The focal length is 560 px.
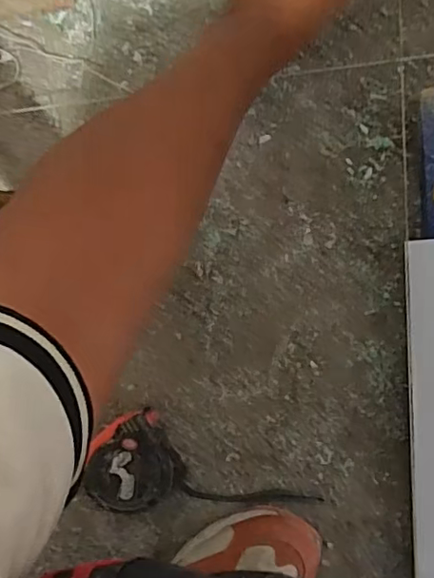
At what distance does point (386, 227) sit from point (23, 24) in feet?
1.08

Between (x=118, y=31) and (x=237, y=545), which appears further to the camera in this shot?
(x=118, y=31)

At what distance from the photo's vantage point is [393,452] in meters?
0.45

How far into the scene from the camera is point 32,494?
0.577ft

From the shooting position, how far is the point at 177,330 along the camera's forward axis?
0.48m

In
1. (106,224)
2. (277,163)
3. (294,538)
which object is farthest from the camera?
(277,163)

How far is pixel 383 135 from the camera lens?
454 millimetres

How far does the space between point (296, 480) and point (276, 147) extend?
0.28m

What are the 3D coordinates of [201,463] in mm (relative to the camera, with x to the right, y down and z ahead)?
(-14, 153, 478)

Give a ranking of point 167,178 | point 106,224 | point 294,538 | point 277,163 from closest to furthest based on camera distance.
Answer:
1. point 106,224
2. point 167,178
3. point 294,538
4. point 277,163

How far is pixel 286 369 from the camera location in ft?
1.51

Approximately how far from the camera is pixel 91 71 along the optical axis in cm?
47.6

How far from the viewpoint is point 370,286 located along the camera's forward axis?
1.490 feet

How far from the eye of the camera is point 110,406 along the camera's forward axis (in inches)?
18.77

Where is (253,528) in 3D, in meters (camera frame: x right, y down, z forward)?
(0.030, 0.195, 0.438)

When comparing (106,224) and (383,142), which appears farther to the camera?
(383,142)

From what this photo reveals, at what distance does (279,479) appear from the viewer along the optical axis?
46.7cm

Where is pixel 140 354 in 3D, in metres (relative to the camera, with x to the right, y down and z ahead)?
(-0.065, 0.057, 0.482)

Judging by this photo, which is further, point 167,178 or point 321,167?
point 321,167

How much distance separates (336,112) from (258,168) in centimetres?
7.4

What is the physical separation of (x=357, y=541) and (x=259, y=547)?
0.09 metres

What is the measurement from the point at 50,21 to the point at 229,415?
34.5 cm

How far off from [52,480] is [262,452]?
308 mm
